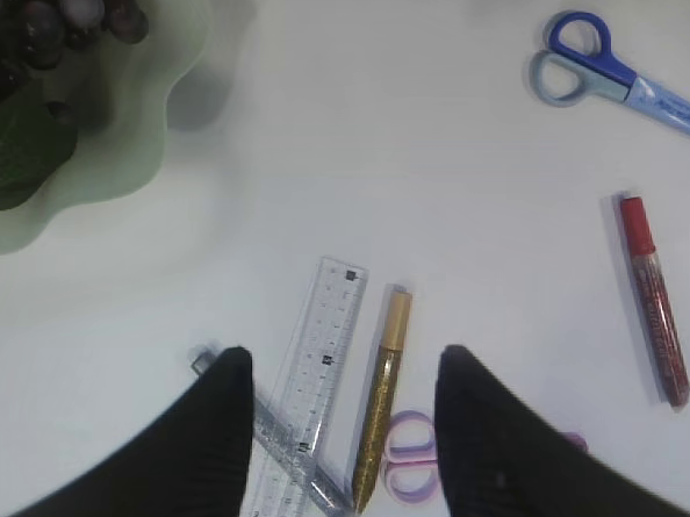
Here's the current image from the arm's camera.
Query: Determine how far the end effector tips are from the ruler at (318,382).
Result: about 21.9 centimeters
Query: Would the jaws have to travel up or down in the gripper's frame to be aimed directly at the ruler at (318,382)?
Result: down
